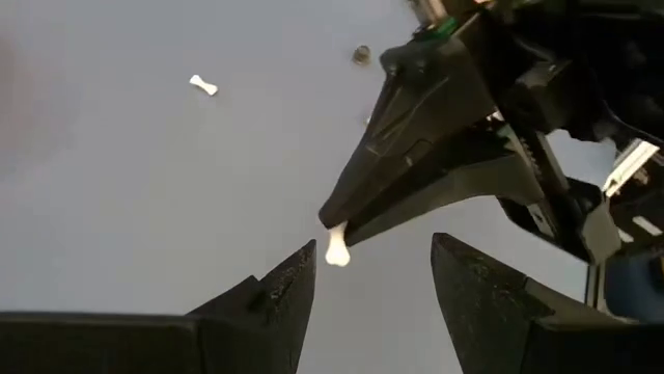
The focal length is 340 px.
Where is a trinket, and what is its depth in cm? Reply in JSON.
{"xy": [337, 249], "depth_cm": 13.3}
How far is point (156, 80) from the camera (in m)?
0.301
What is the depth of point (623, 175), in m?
0.448
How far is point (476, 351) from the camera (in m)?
0.077
